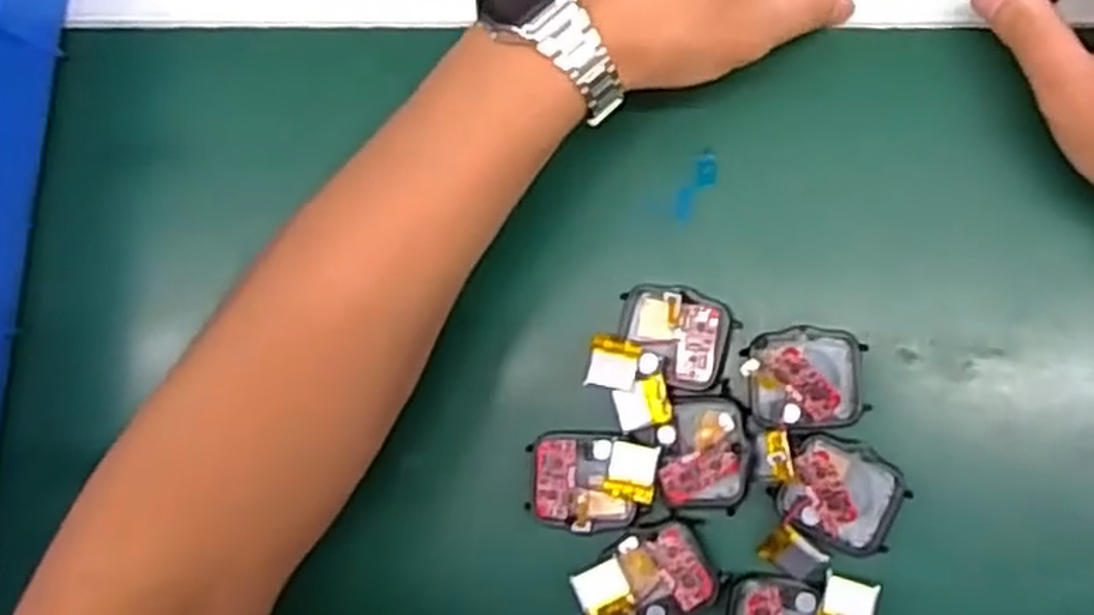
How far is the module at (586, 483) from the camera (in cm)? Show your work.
Opposite edges: (530, 485), (655, 485)
Real span: about 4.9 cm
Span in the image = 655 - 530 = 125 px
Focal length: about 940 px
Distance from the camera = focal length * real span / span in the image = 940 * 4.9 / 125 = 36.8 cm
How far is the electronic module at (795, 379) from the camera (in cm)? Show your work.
Opposite edges: (740, 373), (861, 373)
Real span: about 4.7 cm
Span in the image = 861 - 740 = 121 px
Distance from the camera = focal length * real span / span in the image = 940 * 4.7 / 121 = 36.5 cm
